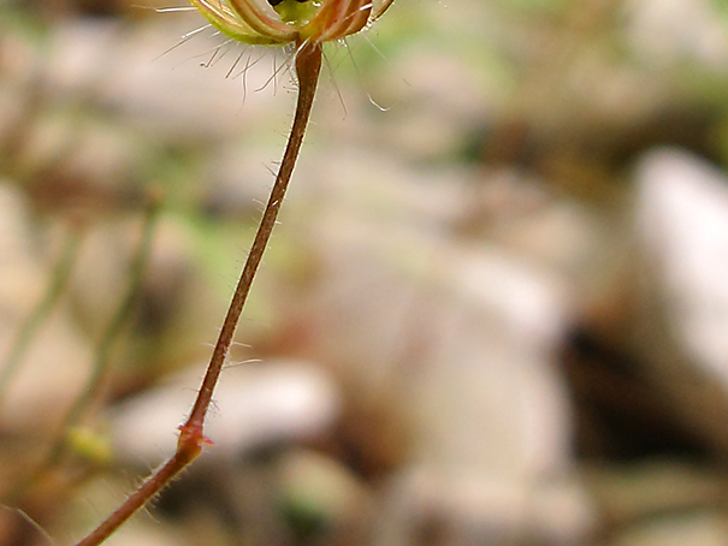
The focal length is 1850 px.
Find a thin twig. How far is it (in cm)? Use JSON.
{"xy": [108, 336], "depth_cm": 10.3}
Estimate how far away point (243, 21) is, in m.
0.077
